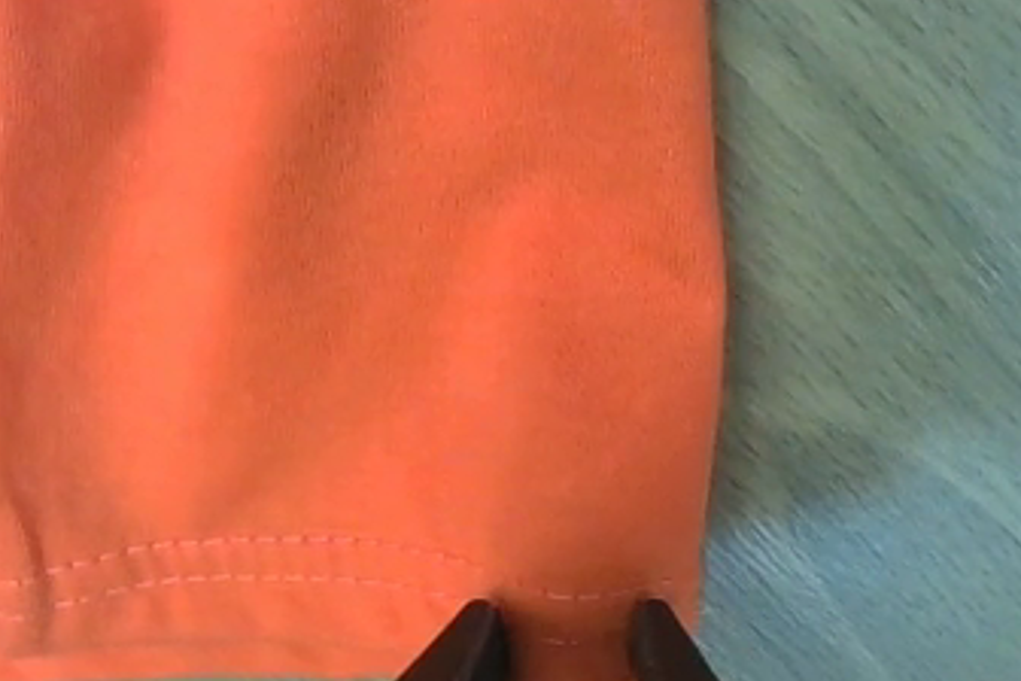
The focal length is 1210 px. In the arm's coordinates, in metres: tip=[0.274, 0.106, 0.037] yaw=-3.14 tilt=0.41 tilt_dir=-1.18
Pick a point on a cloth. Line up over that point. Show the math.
Cloth: at (180, 266)
Going straight down, the gripper lands at: (579, 587)
Error right in the picture: about -0.052 m
Error up in the picture: about 0.040 m
Picture right, in the arm's axes = (cos(yaw), sin(yaw)) = (cos(-3.14), sin(-3.14)) = (-1.000, -0.002)
Picture up, in the arm's axes = (-sin(yaw), cos(yaw)) = (0.002, -1.000)
Move = error right * picture right + error up * picture up = -0.052 * (-1.000, -0.002) + 0.040 * (0.002, -1.000) = (0.052, -0.040) m
Goal = tip + move = (0.274, 0.106) + (0.052, -0.040) = (0.326, 0.066) m
Distance to move = sqrt(0.052^2 + (-0.040)^2) = 0.066 m
Lined up to begin with (within 0.02 m)? 0.066 >= 0.02, so no
